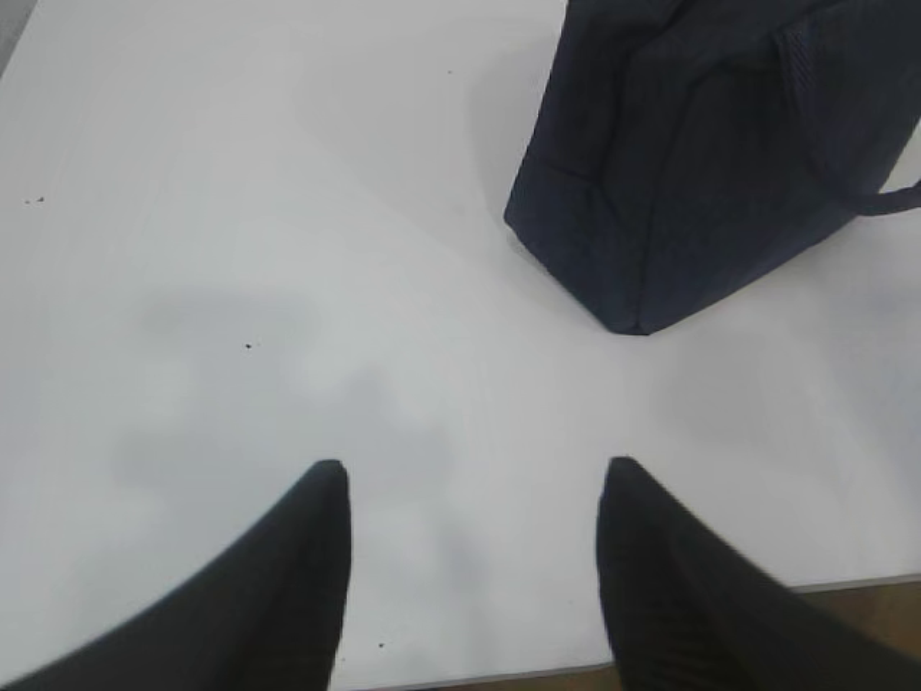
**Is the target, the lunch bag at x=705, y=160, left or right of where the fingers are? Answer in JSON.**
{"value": "right"}

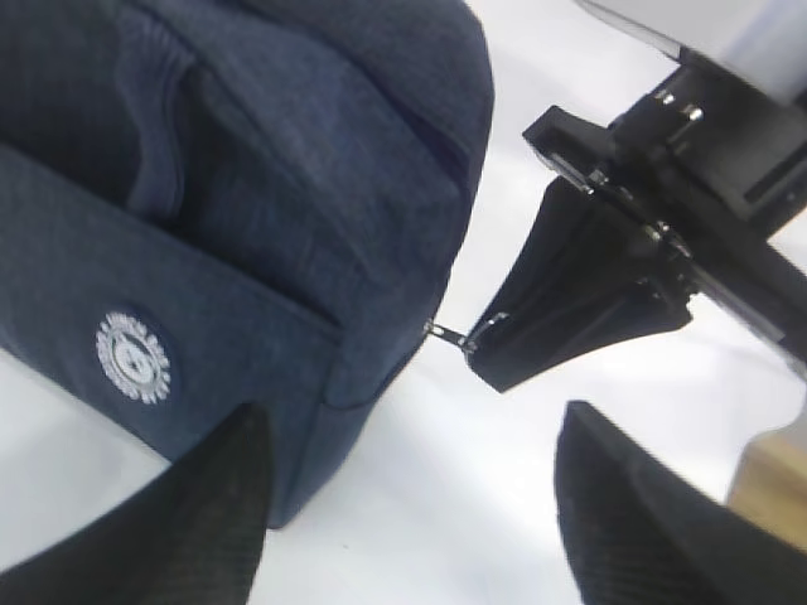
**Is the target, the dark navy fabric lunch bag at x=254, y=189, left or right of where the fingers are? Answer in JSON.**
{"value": "left"}

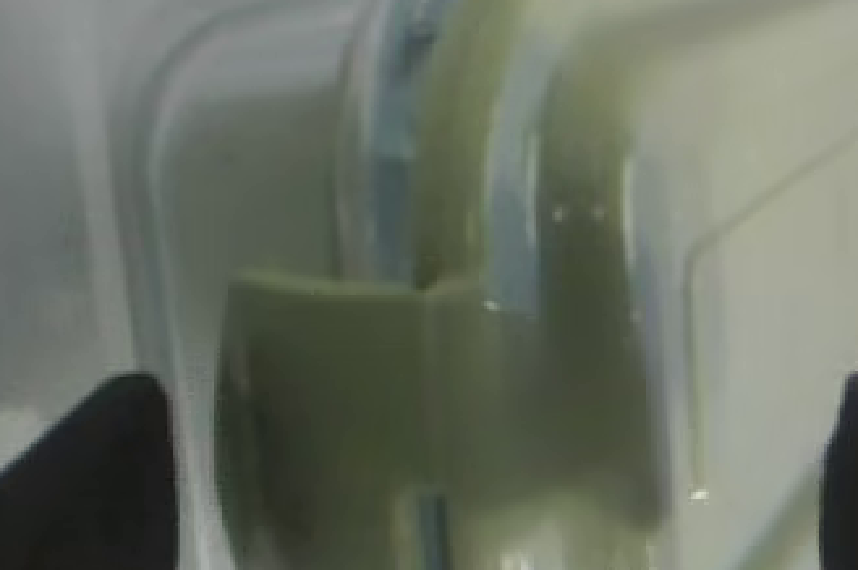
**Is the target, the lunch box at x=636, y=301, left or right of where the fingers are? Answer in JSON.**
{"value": "right"}

